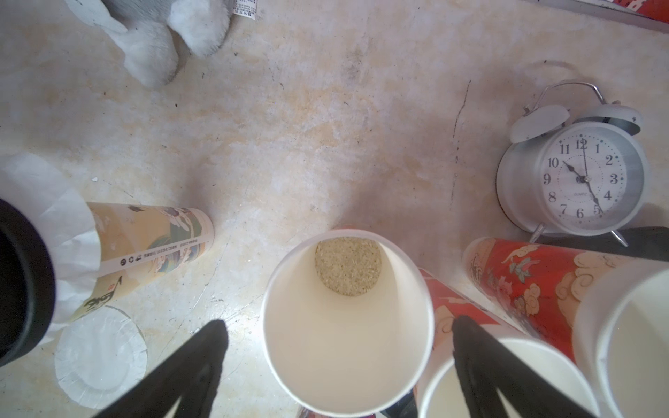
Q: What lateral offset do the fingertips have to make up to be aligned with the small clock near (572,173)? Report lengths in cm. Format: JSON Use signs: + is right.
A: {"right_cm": 22.7}
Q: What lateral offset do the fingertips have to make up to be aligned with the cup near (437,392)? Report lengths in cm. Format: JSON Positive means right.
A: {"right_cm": 5.0}
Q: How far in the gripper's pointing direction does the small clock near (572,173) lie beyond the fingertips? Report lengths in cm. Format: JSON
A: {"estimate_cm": 15.5}
